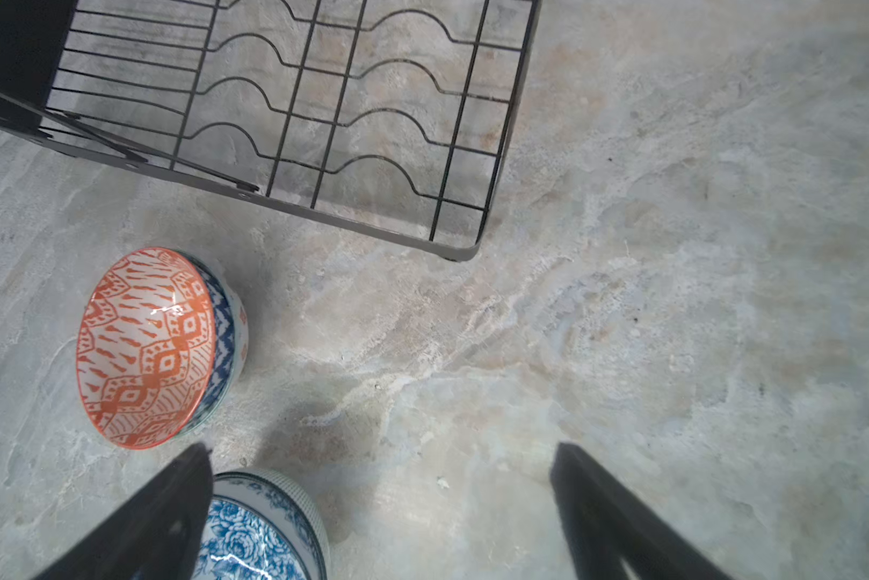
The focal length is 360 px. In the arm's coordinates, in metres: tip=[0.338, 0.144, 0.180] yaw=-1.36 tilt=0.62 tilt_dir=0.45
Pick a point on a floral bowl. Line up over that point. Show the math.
Floral bowl: at (251, 537)
Spot straight below the gripper: (430, 366)
Gap right in the image ≈ -0.088 m
Gap up in the image ≈ -0.073 m
Image right, in the arm's axes = (cos(yaw), sin(yaw)) = (cos(-1.36), sin(-1.36)) = (0.209, -0.978)
Image up, in the arm's axes = (-sin(yaw), cos(yaw)) = (0.978, 0.209)
Move = gap right × image right + gap up × image up = -0.088 × (0.209, -0.978) + (-0.073) × (0.978, 0.209) = (-0.090, 0.071) m
Goal = tip + move = (0.338, 0.144) + (-0.090, 0.071) = (0.248, 0.215) m
Length of the move = √((-0.090)² + 0.071²) = 0.115 m
Lined up before the move (within 0.02 m)? 0.115 ≥ 0.02, so no
